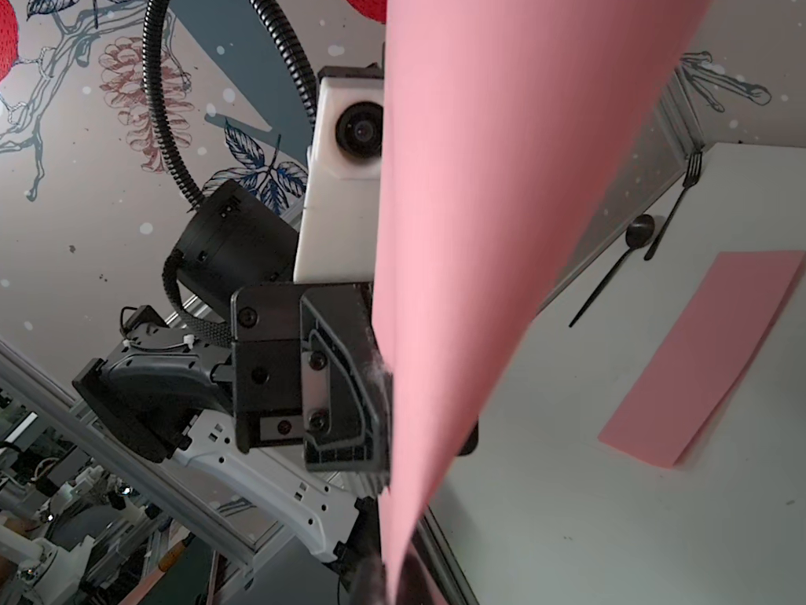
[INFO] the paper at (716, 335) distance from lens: 0.621 m
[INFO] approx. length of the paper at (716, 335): 0.303 m
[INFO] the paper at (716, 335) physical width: 0.094 m
